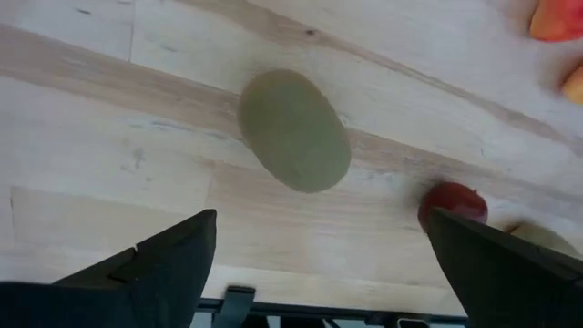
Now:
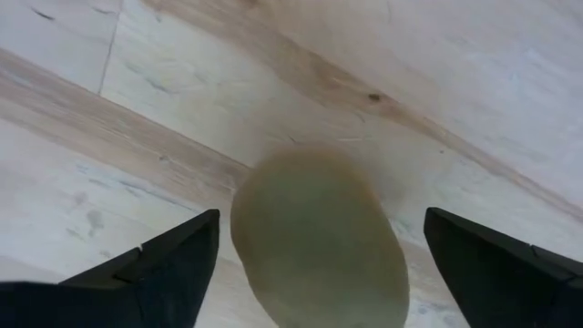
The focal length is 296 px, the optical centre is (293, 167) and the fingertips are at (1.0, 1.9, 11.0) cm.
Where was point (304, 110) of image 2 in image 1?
[267, 49]
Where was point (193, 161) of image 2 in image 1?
[200, 98]
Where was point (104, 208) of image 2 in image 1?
[144, 145]
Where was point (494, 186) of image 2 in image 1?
[394, 79]
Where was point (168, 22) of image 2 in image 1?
[169, 3]
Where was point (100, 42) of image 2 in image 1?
[125, 24]
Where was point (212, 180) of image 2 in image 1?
[215, 109]
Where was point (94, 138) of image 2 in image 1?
[129, 93]
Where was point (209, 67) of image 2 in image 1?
[199, 30]
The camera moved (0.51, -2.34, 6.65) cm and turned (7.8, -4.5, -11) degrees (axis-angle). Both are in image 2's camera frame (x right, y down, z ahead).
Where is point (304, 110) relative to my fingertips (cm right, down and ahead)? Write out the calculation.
In image 1: (267, 49)
Lens distortion: small, but the shift is too small to rely on once the turn is undone
Depth ~ 10.8 cm
Right of the camera = (x - centre x) * depth / focal length = (304 - 293) * 10.8 / 296 = 0.4 cm
Down from the camera = (y - centre y) * depth / focal length = (110 - 167) * 10.8 / 296 = -2.1 cm
From the fingertips = (right, down, depth) - fingertips = (0.4, -2.1, 10.8) - (1.0, 1.9, 11.0) = (-0.6, -4.0, -0.2) cm
If I closed now, would that point be between the fingertips? no
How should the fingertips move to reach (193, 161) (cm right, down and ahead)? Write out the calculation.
In image 1: (200, 98)
Lens distortion: small
With the camera's turn undone = (200, 98) rotated by (-7.8, 4.5, 11) degrees = (237, 127)
Parallax in x = 237 - 193 = 44 px
Pixels from centre = 237 - 293 = -56 px
Depth = (focal length * move right - pixels from centre * move ahead) / parallax = (296 * 0.51 - (-56) * 6.65) / 44 = (150.96 - (-372.4)) / 44 = 523.36 / 44 = 11.9 cm
Right of the camera = (x - centre x) * depth / focal length = (193 - 293) * 11.9 / 296 = -4.0 cm
Down from the camera = (y - centre y) * depth / focal length = (161 - 167) * 11.9 / 296 = -0.2 cm
From the fingertips = (right, down, depth) - fingertips = (-4.0, -0.2, 11.9) - (1.0, 1.9, 11.0) = (-5.0, -2.1, 0.9) cm
If I closed now, would that point be between the fingertips? no
